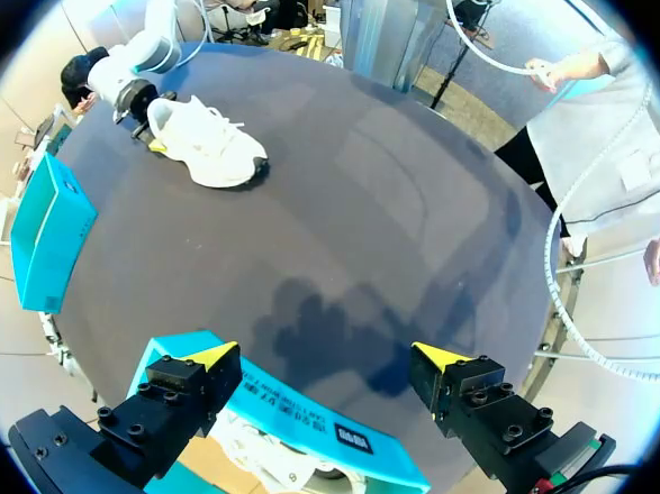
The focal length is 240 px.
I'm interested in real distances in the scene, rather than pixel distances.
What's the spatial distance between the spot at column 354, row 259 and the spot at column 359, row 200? Approx. 102 mm.
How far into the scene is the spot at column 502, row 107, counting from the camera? Approx. 1499 mm.
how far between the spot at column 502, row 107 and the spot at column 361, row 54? Approx. 1828 mm.
